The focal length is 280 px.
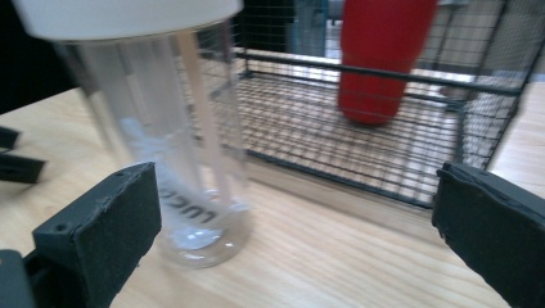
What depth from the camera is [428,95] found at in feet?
1.168

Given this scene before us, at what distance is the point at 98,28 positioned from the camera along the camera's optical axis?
0.091 metres

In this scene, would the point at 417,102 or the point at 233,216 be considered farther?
the point at 417,102

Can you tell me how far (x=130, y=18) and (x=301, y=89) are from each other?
1.103 ft

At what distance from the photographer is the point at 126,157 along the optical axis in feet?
0.432

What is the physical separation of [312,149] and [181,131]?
18.0 centimetres

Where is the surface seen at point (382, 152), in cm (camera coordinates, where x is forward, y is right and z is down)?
(27.2, 10.8, -0.2)

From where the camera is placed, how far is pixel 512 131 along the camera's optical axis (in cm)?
29.3

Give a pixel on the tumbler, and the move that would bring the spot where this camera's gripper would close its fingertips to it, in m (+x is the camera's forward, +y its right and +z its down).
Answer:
(174, 140), offset (0.011, -0.052, -0.012)

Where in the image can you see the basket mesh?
(359, 159)

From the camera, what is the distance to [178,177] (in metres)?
0.133

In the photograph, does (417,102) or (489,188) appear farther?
(417,102)

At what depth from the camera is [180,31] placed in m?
0.100

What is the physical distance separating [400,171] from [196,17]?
0.214m

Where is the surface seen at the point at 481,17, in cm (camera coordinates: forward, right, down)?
(123.2, 93.1, -60.8)

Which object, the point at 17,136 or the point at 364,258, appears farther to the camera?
the point at 17,136

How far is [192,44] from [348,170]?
180mm

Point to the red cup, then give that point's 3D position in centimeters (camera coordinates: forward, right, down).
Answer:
(378, 58), at (25.4, 9.7, -8.7)

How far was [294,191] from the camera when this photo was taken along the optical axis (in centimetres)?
23.8

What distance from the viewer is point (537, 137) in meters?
0.282
